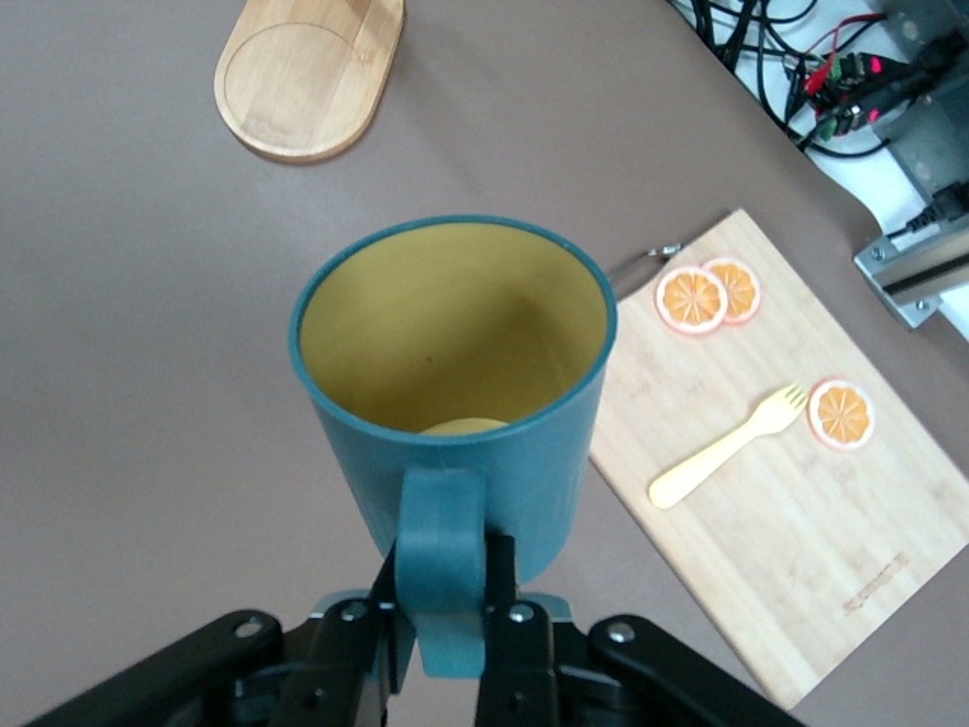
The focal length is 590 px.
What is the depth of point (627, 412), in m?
0.47
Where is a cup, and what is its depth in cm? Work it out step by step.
Location: (451, 340)
Edge pixels: (407, 223), (552, 559)
Span in pixels = √((552 - 407)² + (559 - 223)²) = 366 px
True span ≈ 10.6 cm
Depth = focal length × true span / span in pixels = 590 × 10.6 / 366 = 17.1 cm
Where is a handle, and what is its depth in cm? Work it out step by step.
Location: (677, 480)
Edge pixels: (653, 500), (751, 427)
Span in pixels = √((751 - 653)² + (500 - 427)²) = 122 px
True span ≈ 10.1 cm
Depth = focal length × true span / span in pixels = 590 × 10.1 / 122 = 48.8 cm
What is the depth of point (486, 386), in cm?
20.2
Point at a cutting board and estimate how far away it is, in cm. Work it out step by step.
Location: (806, 538)
Edge pixels: (633, 296), (889, 615)
Span in pixels = √((889 - 633)² + (615 - 296)²) = 409 px
True span ≈ 32.2 cm
Depth = focal length × true span / span in pixels = 590 × 32.2 / 409 = 46.4 cm
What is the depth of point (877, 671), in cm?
45.8
